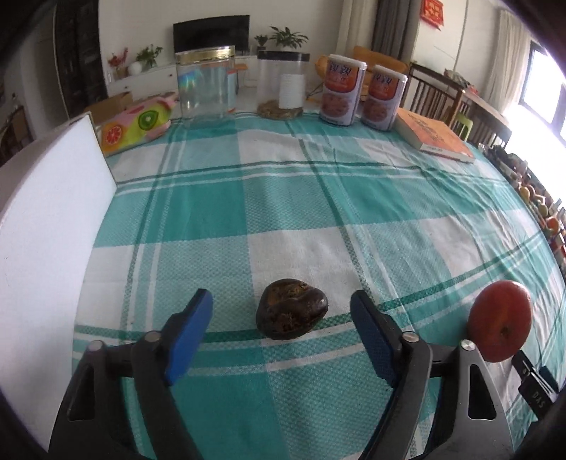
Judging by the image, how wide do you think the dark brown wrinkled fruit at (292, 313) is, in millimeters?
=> 35
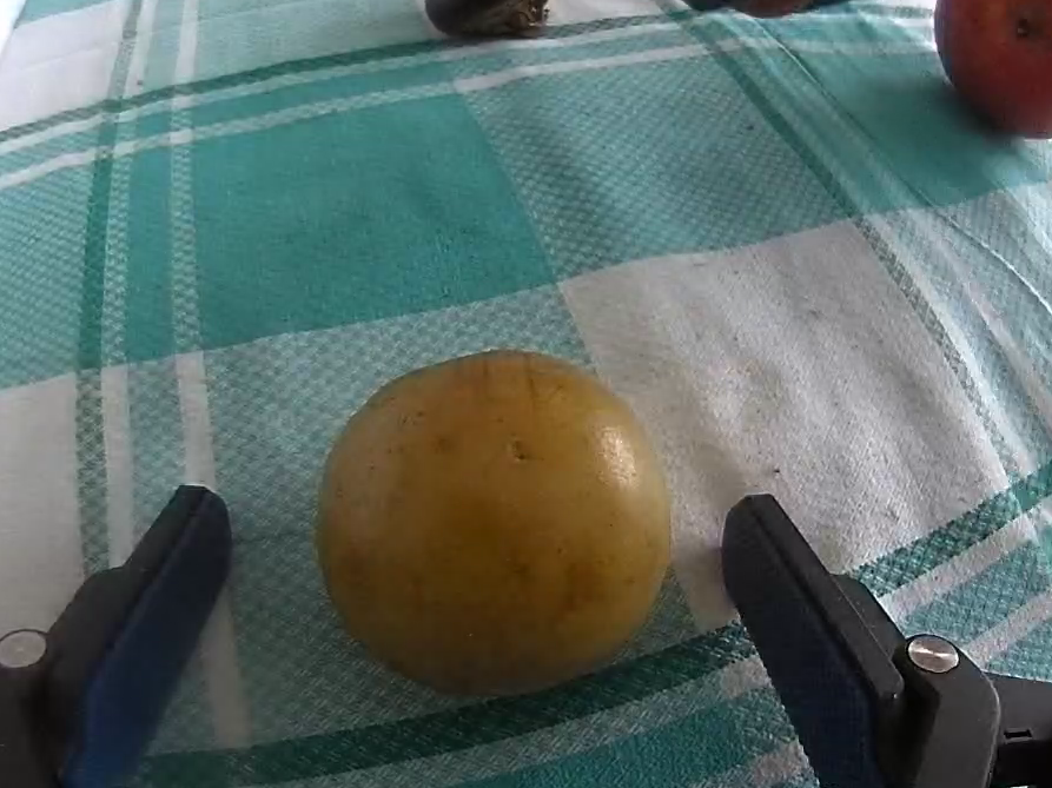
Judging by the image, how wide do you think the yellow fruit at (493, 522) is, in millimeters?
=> 44
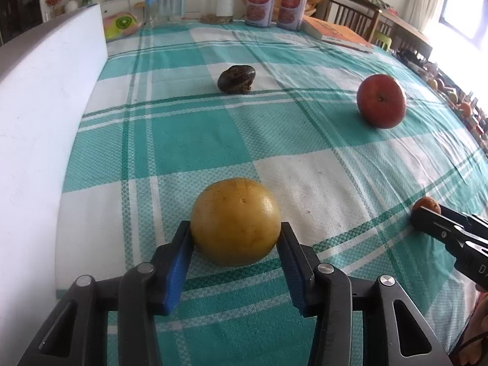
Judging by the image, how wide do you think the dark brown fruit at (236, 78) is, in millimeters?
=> 38
